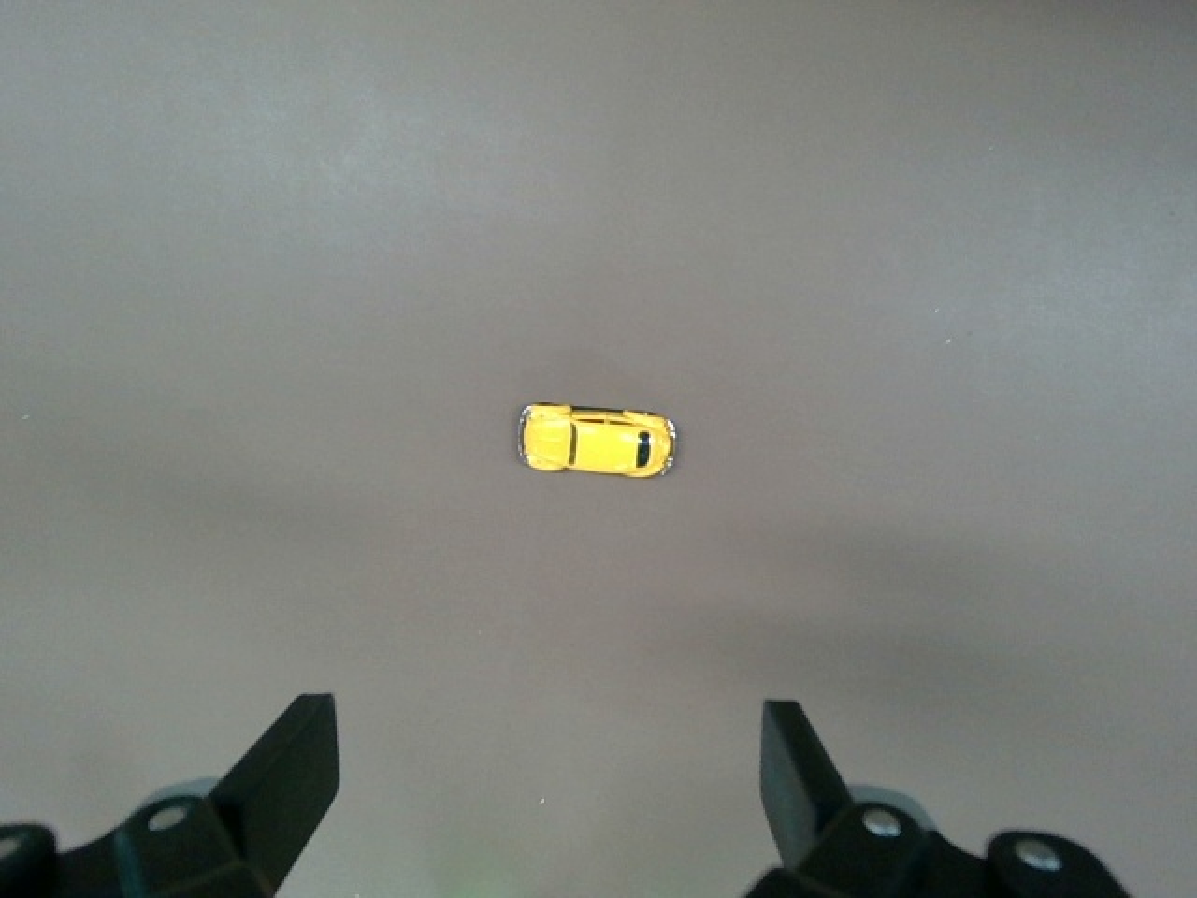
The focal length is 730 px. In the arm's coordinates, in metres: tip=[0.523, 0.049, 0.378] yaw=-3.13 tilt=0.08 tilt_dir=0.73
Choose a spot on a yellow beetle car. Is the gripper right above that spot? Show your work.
Yellow beetle car: pixel (563, 438)
Where the gripper would land: (610, 455)
Error right in the picture ≈ -0.033 m
Error up in the picture ≈ 0.011 m
Picture right, in the arm's axes = (cos(yaw), sin(yaw)) = (cos(-3.13), sin(-3.13)) = (-1.000, -0.012)
Picture up, in the arm's axes = (-sin(yaw), cos(yaw)) = (0.012, -1.000)
Move = error right × picture right + error up × picture up = -0.033 × (-1.000, -0.012) + 0.011 × (0.012, -1.000) = (0.033, -0.011) m
New position = tip + move = (0.523, 0.049) + (0.033, -0.011) = (0.556, 0.038) m
Distance to move = √(0.033² + (-0.011)²) = 0.035 m
Lined up (within 0.02 m)? 0.035 ≥ 0.02, so no
